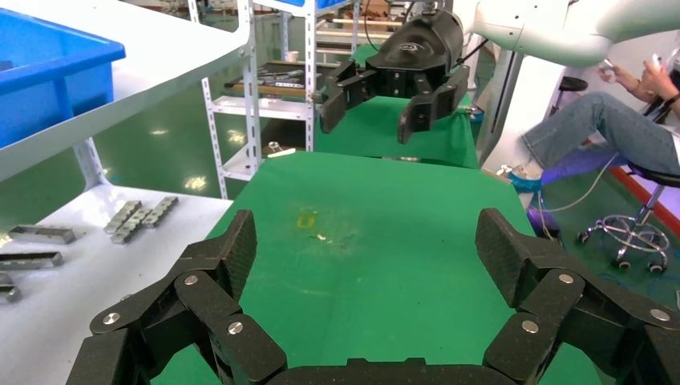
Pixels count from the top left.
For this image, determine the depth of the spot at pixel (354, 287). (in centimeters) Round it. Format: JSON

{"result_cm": 53}

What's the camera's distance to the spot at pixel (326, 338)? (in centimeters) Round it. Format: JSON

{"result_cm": 45}

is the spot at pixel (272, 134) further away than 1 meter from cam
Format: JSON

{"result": true}

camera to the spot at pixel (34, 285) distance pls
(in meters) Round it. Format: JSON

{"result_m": 0.65}

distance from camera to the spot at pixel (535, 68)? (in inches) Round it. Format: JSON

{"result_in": 72}

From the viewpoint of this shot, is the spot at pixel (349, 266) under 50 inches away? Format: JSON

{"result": true}

